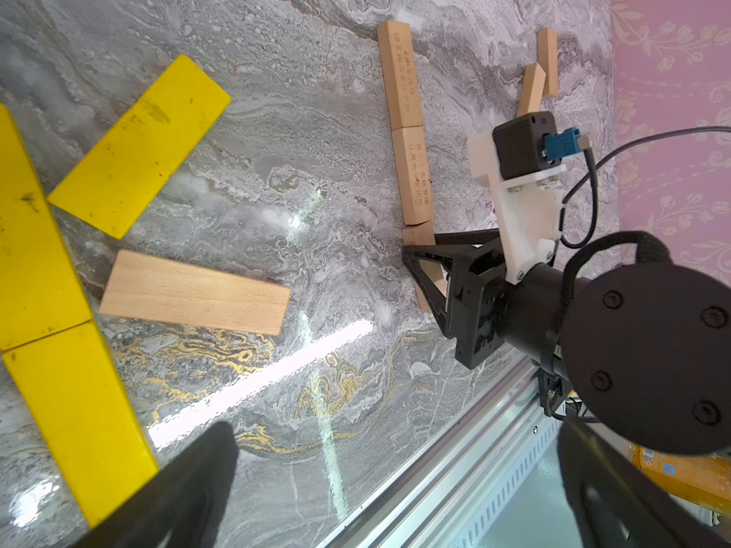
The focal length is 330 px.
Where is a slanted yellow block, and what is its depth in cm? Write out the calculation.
Position in the image: (122, 173)
Edge pixels: (82, 219), (211, 79)
Apparent size = √((211 - 82)² + (219 - 79)²) = 190 px
True size ≈ 8.9 cm
Distance from the camera = focal length × true size / apparent size = 330 × 8.9 / 190 = 15.5 cm
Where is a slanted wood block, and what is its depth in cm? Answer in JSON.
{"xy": [406, 137], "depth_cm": 27.2}
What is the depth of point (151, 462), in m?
0.169
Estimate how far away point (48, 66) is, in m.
0.150
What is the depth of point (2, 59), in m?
0.142
